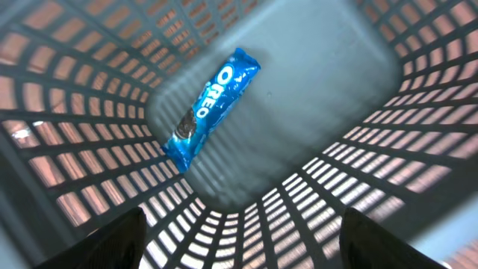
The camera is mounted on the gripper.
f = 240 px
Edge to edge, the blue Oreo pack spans 5 cm.
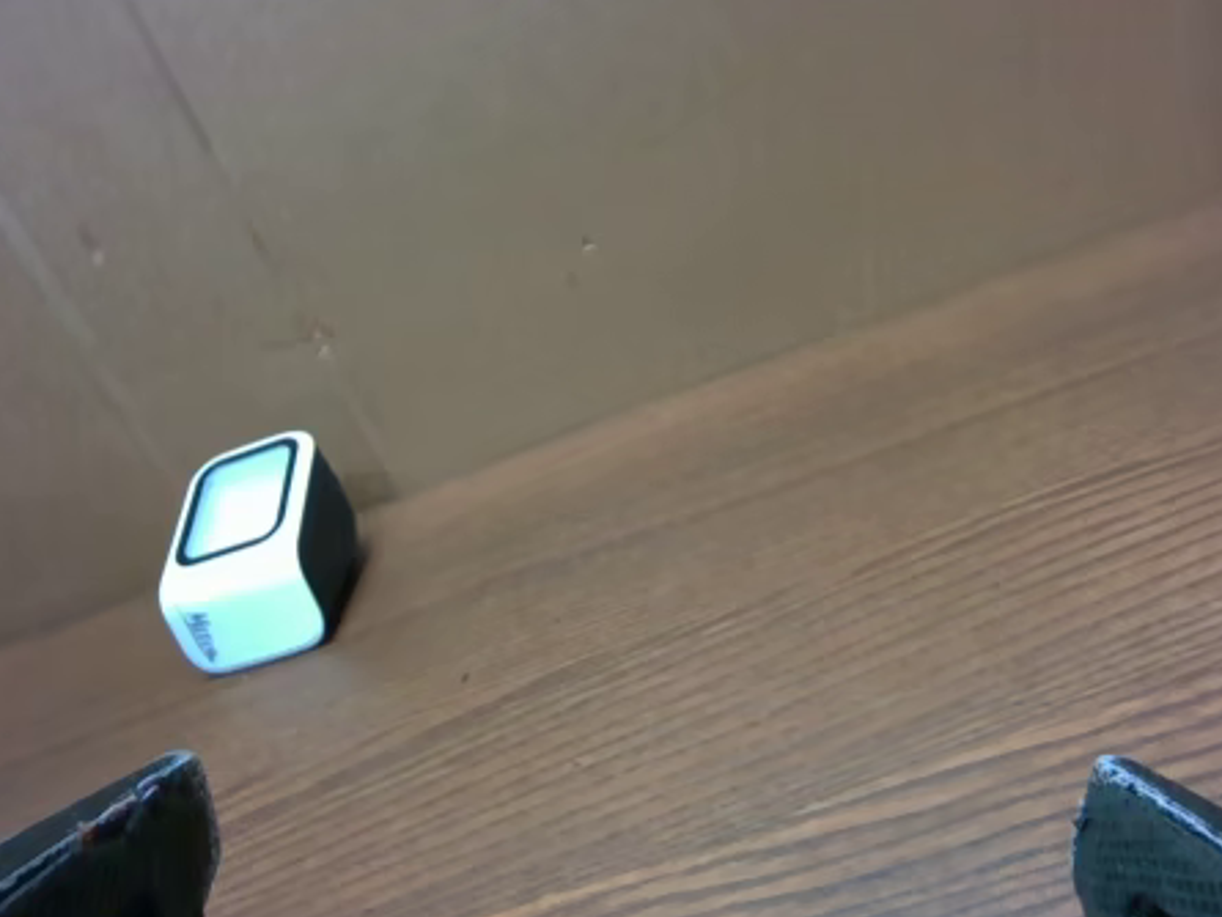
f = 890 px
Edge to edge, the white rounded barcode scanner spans 12 cm.
